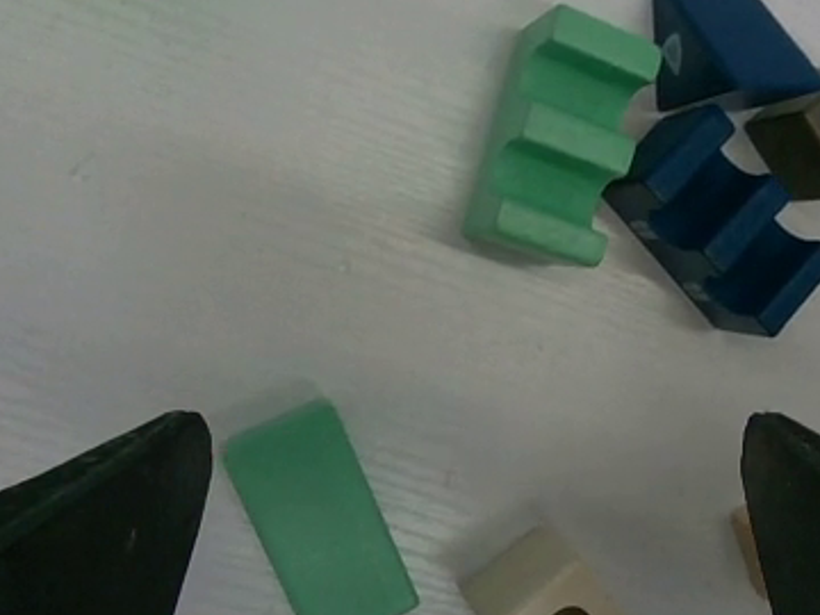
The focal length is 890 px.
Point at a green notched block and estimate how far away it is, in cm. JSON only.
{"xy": [559, 130], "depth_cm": 21.9}
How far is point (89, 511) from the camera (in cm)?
10.9
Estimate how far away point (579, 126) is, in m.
0.22
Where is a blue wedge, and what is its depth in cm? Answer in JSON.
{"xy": [730, 30], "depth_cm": 23.8}
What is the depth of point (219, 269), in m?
0.22
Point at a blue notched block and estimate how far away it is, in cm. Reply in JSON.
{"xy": [723, 219], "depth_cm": 23.9}
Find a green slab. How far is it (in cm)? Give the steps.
Location: (315, 522)
Edges: (265, 551), (374, 499)
Size in pixels = √((374 − 265)² + (551 − 499)²) = 121 px
Physical size ≈ 2.9 cm
Distance from the camera = focal length × physical size ÷ size in pixels = 890 × 2.9 ÷ 121 = 21.3 cm
